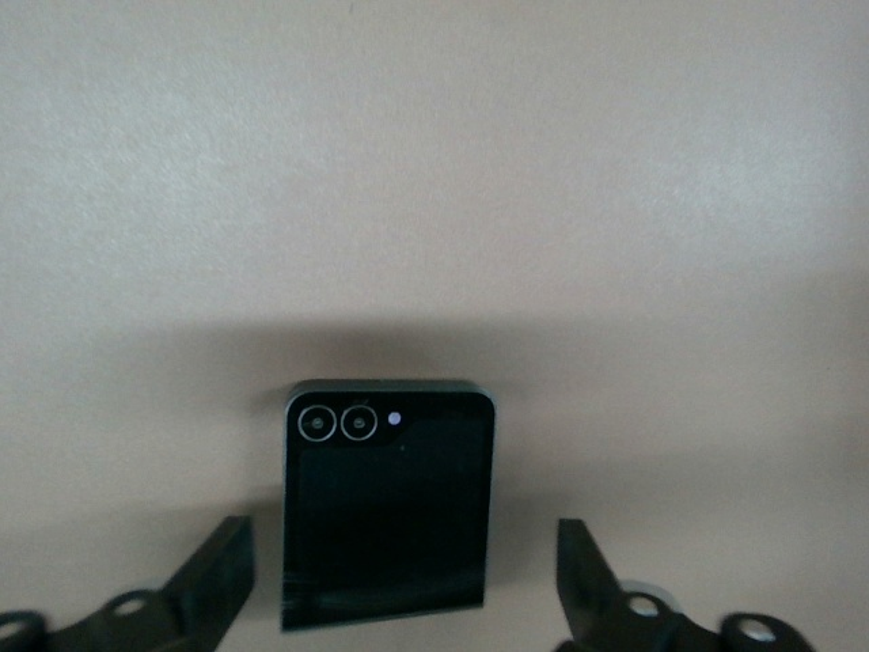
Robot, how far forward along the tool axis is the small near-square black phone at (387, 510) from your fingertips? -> 0.7cm
